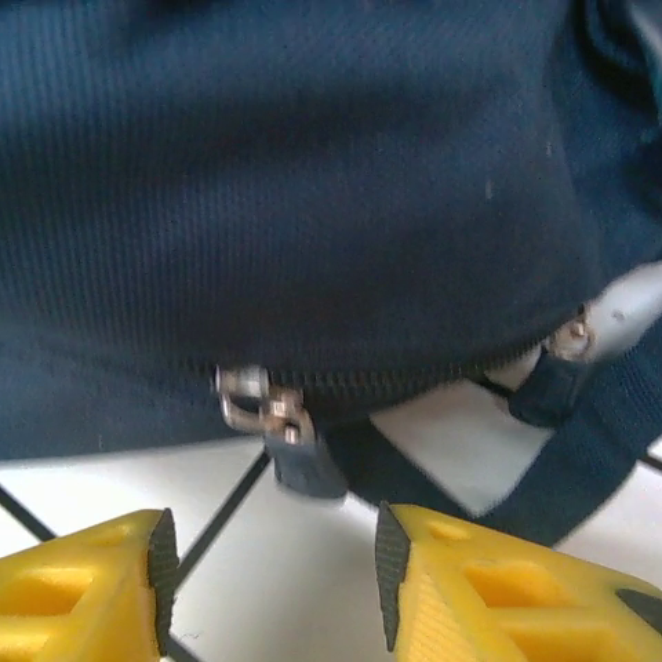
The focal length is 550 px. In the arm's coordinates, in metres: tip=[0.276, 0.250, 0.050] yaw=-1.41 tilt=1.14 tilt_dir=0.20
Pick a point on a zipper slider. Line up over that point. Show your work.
Zipper slider: at (306, 469)
Where the gripper would land: (293, 597)
Error right in the image ~ 0.006 m
Error up in the image ~ 0.017 m
Image right, in the arm's axes = (cos(yaw), sin(yaw)) = (cos(-1.41), sin(-1.41)) = (0.160, -0.987)
Image up, in the arm's axes = (-sin(yaw), cos(yaw)) = (0.987, 0.160)
Move = error right * image right + error up * image up = 0.006 * (0.160, -0.987) + 0.017 * (0.987, 0.160) = (0.018, -0.003) m
New position = tip + move = (0.276, 0.250) + (0.018, -0.003) = (0.294, 0.247) m
Distance to move = sqrt(0.018**2 + (-0.003)**2) = 0.018 m
Lined up before the move (within 0.02 m)? 0.018 < 0.02, so yes
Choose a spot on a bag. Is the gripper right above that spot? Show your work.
Bag: at (97, 206)
Where the gripper would land: (293, 597)
Error right in the image ~ -0.017 m
Error up in the image ~ 0.025 m
Image right, in the arm's axes = (cos(yaw), sin(yaw)) = (cos(-1.41), sin(-1.41)) = (0.160, -0.987)
Image up, in the arm's axes = (-sin(yaw), cos(yaw)) = (0.987, 0.160)
Move = error right * image right + error up * image up = -0.017 * (0.160, -0.987) + 0.025 * (0.987, 0.160) = (0.022, 0.021) m
New position = tip + move = (0.276, 0.250) + (0.022, 0.021) = (0.298, 0.271) m
Distance to move = sqrt(0.022**2 + 0.021**2) = 0.030 m
Lined up (within 0.02 m)? 0.030 >= 0.02, so no
